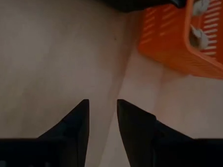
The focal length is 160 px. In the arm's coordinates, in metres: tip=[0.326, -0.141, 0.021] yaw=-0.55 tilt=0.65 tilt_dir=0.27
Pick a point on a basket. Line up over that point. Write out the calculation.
Basket: at (208, 44)
Where the gripper would land: (89, 106)
Gap right in the image ≈ 0.139 m
Gap up in the image ≈ 0.068 m
Image right, in the arm's axes = (cos(yaw), sin(yaw)) = (cos(-0.55), sin(-0.55)) = (0.853, -0.523)
Image up, in the arm's axes = (-sin(yaw), cos(yaw)) = (0.523, 0.853)
Move = gap right × image right + gap up × image up = 0.139 × (0.853, -0.523) + 0.068 × (0.523, 0.853) = (0.154, -0.015) m
Goal = tip + move = (0.326, -0.141) + (0.154, -0.015) = (0.480, -0.156) m
Length of the move = √(0.154² + (-0.015)²) = 0.155 m
Lined up before moving (within 0.02 m)? 0.155 ≥ 0.02, so no
